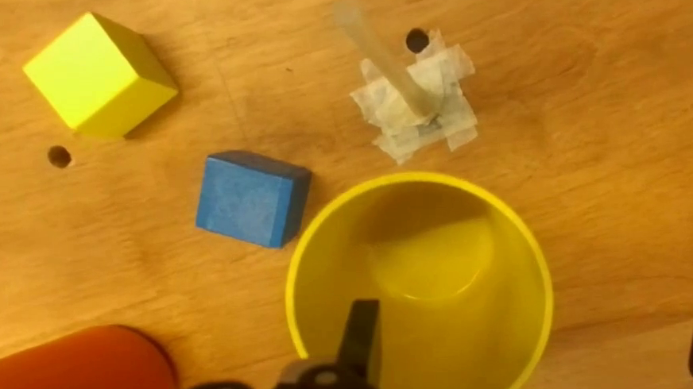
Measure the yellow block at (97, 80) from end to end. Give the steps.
Actual span ≈ 4.3 cm
Edge pixels: (58, 112), (145, 42)
Span in pixels = √((145 − 58)² + (112 − 42)²) = 112 px
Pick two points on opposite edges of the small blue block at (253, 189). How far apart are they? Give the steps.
Actual span ≈ 3.4 cm
Edge pixels: (240, 239), (263, 156)
Span in pixels = √((263 − 240)² + (239 − 156)²) = 86 px
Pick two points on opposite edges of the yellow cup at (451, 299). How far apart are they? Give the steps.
Actual span ≈ 7.7 cm
Edge pixels: (305, 231), (545, 344)
Span in pixels = √((545 − 305)² + (344 − 231)²) = 265 px
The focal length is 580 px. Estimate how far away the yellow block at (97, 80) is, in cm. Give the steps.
Distance = focal length × actual span ÷ span in pixels = 580 × 4.3 ÷ 112 = 22.3 cm
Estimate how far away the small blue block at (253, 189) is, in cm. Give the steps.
Distance = focal length × actual span ÷ span in pixels = 580 × 3.4 ÷ 86 = 22.9 cm
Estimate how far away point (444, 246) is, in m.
0.249
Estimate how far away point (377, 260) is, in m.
0.253
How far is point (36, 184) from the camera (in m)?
0.253
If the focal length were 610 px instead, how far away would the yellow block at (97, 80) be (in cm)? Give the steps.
Distance = focal length × actual span ÷ span in pixels = 610 × 4.3 ÷ 112 = 23.4 cm
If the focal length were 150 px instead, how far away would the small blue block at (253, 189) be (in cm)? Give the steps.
Distance = focal length × actual span ÷ span in pixels = 150 × 3.4 ÷ 86 = 5.9 cm
